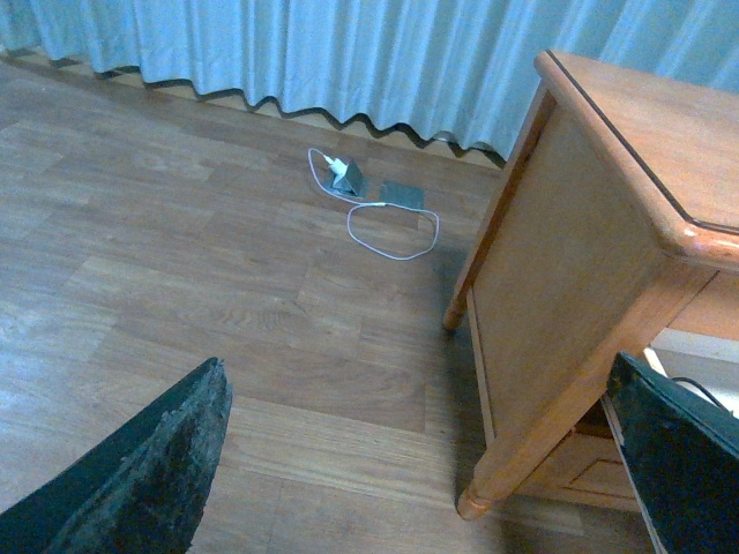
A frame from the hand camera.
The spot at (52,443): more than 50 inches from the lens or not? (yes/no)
No
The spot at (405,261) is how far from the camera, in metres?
1.117 metres
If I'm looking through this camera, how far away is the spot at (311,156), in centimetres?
144.3 centimetres
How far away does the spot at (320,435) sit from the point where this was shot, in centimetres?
72.1 centimetres
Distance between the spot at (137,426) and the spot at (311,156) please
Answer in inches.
56.6 inches
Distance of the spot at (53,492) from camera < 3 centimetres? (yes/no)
No
